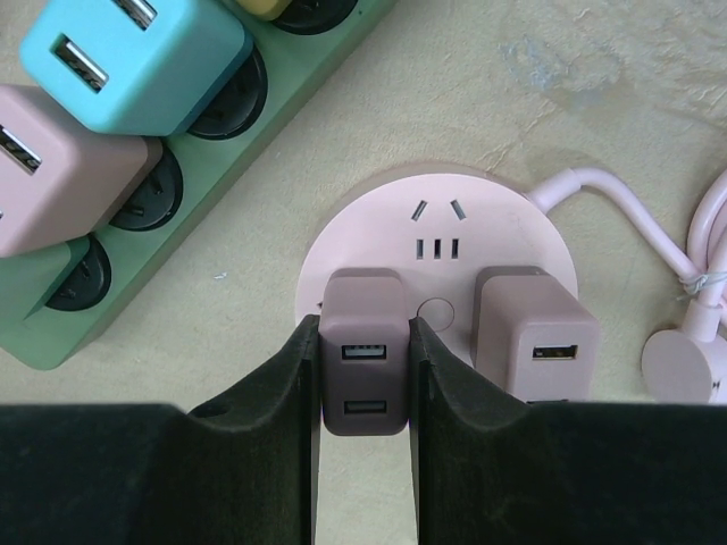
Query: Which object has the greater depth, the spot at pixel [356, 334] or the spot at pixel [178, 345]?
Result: The spot at pixel [178, 345]
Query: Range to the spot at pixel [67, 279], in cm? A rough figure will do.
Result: 16 cm
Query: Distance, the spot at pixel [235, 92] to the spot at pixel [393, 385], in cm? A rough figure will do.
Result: 10 cm
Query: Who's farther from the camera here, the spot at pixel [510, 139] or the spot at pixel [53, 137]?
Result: The spot at pixel [510, 139]
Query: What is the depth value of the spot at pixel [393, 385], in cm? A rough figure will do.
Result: 13 cm
